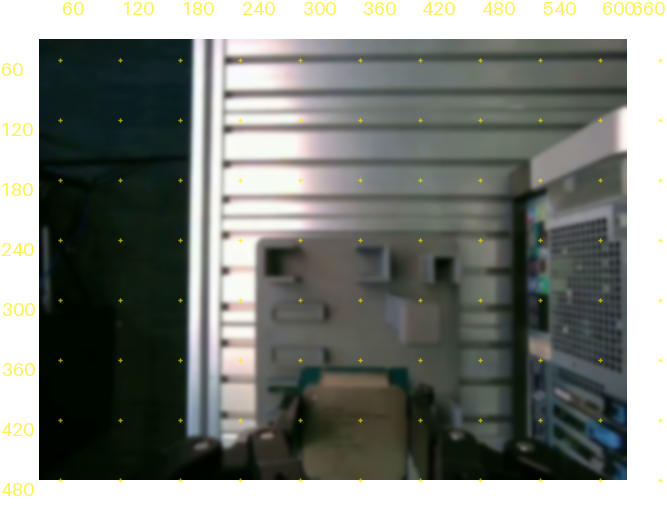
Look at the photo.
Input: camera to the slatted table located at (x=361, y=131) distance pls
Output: 40.0 centimetres
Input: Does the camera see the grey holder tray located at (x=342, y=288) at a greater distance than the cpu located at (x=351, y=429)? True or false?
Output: true
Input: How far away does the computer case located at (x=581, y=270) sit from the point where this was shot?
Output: 28.9 centimetres
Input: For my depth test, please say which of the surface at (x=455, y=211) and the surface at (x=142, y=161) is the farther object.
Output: the surface at (x=142, y=161)
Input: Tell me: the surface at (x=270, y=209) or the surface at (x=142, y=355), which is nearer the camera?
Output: the surface at (x=270, y=209)
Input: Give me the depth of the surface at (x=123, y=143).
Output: 125.6 centimetres
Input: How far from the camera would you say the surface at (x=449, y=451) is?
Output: 10.1 centimetres
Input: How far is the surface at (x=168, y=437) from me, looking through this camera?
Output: 122.7 centimetres
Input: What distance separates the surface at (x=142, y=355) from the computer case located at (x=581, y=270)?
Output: 130.3 centimetres
